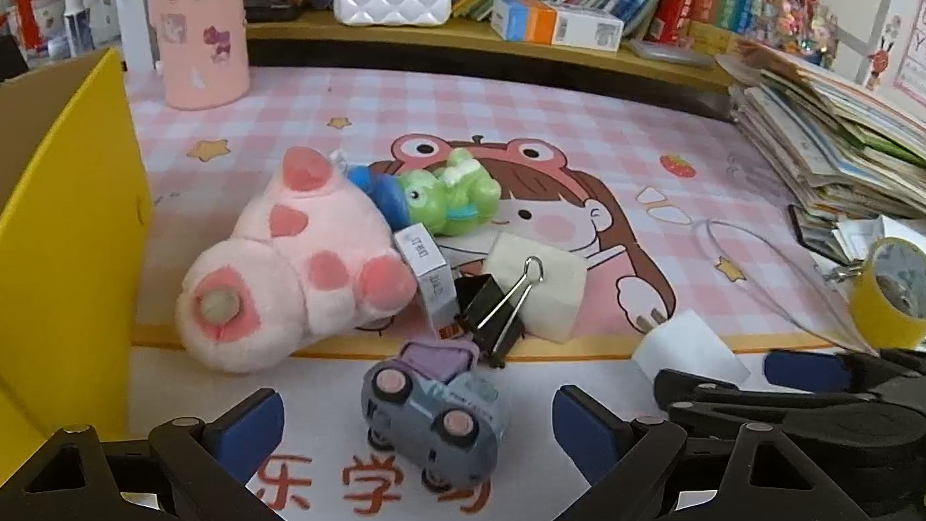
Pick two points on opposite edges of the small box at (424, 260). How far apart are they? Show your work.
Actual size ≈ 4.9 cm
Endpoints: (410, 225), (451, 324)
Apparent size = √((451 − 410)² + (324 − 225)²) = 107 px
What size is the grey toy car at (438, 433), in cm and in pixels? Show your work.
Actual size ≈ 6.2 cm
Endpoints: (416, 340), (453, 490)
Apparent size = √((453 − 416)² + (490 − 340)²) = 154 px
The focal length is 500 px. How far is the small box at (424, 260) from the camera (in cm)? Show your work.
Depth = focal length × actual size ÷ apparent size = 500 × 4.9 ÷ 107 = 22.9 cm
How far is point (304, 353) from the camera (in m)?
0.235
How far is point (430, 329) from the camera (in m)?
0.251
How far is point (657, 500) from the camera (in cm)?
7.4
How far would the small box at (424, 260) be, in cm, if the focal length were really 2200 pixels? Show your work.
Depth = focal length × actual size ÷ apparent size = 2200 × 4.9 ÷ 107 = 100.7 cm
